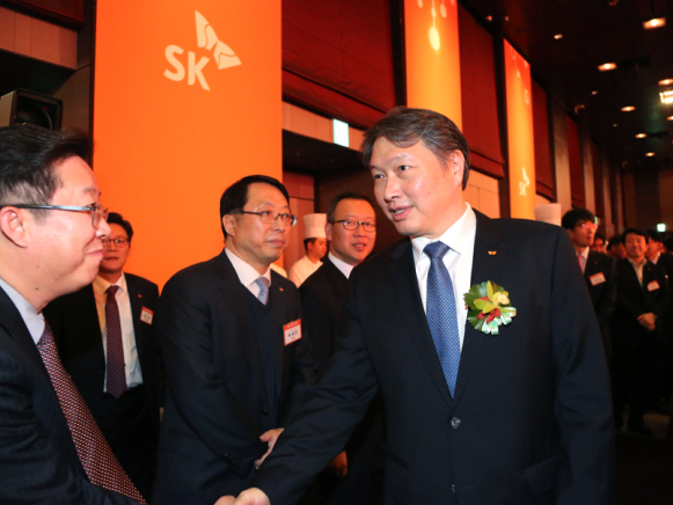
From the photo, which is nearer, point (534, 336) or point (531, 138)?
point (534, 336)

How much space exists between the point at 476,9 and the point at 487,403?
7761 millimetres

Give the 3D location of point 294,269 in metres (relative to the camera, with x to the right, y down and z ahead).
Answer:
(-0.40, 0.16, 4.78)

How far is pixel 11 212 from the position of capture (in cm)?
101

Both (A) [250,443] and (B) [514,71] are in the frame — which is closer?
(A) [250,443]

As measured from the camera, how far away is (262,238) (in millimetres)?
2002

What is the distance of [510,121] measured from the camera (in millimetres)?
8487

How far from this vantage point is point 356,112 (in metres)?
5.04

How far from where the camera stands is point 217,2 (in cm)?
347

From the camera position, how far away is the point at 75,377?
7.67 ft

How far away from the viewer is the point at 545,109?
35.1 feet

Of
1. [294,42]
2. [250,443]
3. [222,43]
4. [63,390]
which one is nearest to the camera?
[63,390]

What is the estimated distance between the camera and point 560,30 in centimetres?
821

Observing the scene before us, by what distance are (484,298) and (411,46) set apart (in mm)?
5348

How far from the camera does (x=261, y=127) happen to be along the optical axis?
12.4 ft

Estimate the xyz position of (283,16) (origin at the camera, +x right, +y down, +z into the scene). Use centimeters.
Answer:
(-46, -202, 432)

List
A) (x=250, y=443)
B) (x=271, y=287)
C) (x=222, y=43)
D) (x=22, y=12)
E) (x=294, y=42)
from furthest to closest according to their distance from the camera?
(x=294, y=42) → (x=222, y=43) → (x=22, y=12) → (x=271, y=287) → (x=250, y=443)

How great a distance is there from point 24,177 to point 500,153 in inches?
321

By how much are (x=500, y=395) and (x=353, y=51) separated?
462cm

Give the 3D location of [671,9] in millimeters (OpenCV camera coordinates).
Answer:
(4976, -3609, 7639)

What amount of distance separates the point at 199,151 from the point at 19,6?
1.22 metres

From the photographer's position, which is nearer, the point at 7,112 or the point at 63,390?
the point at 63,390

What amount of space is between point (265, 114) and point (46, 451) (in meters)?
3.28
